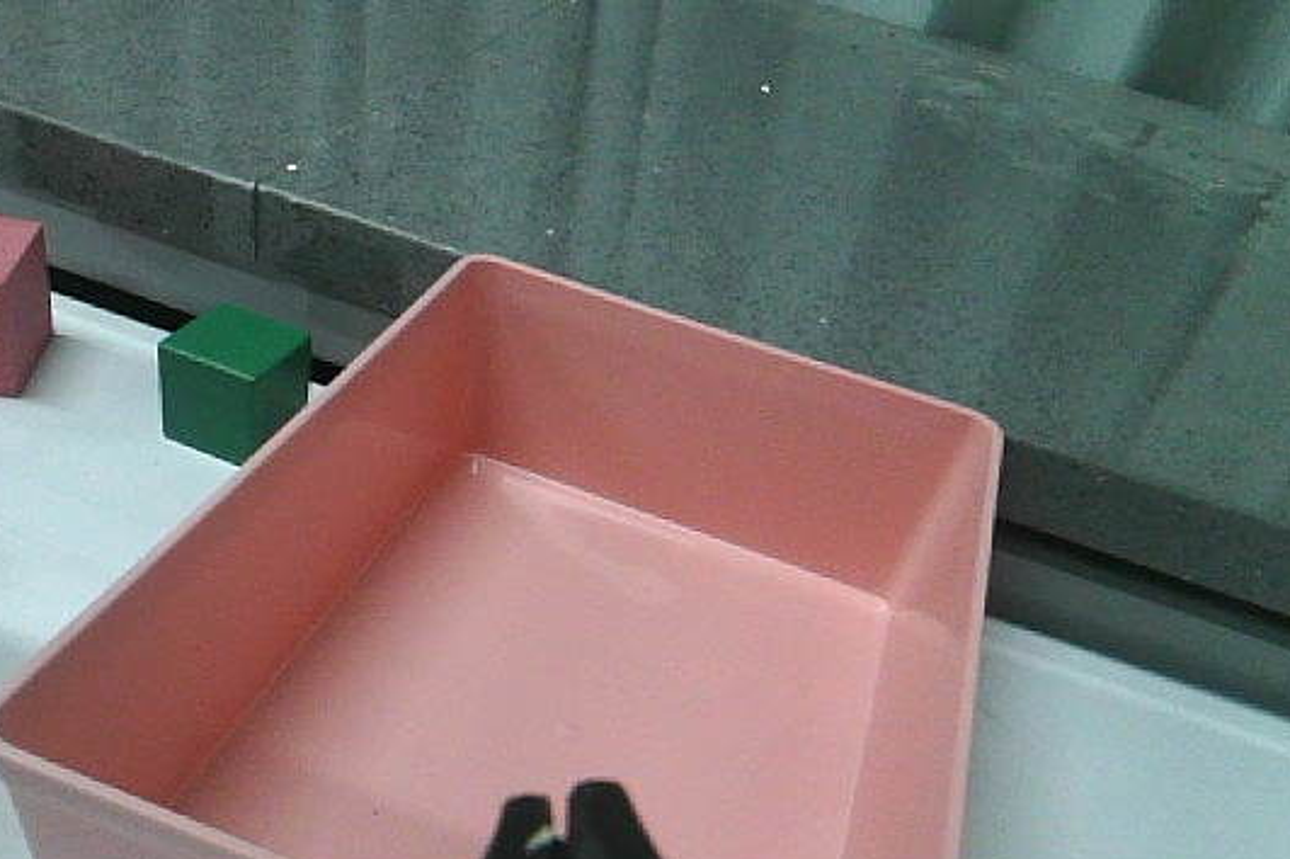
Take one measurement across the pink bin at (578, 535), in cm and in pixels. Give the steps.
Actual size ≈ 25.8 cm
Edges: (70, 626), (970, 717)
Size in the image = sqrt((970 - 70)^2 + (717 - 626)^2) = 905 px
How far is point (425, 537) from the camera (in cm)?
52.3
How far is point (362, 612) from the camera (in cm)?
47.9
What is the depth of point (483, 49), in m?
0.752
